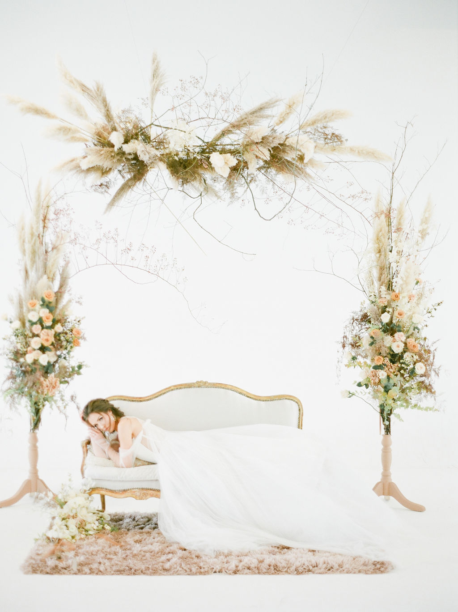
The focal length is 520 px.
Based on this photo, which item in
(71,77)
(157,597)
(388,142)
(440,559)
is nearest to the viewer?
(157,597)

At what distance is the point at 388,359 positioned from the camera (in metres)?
3.85

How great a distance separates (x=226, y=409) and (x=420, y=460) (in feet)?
6.84

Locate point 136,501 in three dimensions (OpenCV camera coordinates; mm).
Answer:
(-682, 1438, 3818)

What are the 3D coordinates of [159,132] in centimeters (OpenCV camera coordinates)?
(-51, -126, 378)

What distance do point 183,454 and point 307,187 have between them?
2027mm

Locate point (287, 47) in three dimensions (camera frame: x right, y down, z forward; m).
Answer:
(0.51, -2.24, 4.50)

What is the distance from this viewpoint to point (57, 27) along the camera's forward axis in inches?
173

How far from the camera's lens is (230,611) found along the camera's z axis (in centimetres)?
226

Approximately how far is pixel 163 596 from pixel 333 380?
2745 mm

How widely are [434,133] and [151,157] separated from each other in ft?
8.94

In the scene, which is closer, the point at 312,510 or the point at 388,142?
the point at 312,510

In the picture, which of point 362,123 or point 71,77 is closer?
point 71,77

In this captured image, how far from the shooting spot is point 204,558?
2.71m

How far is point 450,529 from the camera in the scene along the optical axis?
329 centimetres

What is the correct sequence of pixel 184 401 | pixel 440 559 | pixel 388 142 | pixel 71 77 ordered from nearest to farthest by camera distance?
pixel 440 559
pixel 71 77
pixel 184 401
pixel 388 142

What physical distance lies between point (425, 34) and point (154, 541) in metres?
4.61

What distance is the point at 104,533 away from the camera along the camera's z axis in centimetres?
309

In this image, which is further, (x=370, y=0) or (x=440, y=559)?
(x=370, y=0)

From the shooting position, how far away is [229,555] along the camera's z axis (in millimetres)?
2736

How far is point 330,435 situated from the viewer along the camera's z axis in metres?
4.75

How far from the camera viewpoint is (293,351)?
15.3 feet

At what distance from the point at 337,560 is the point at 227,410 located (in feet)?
4.76
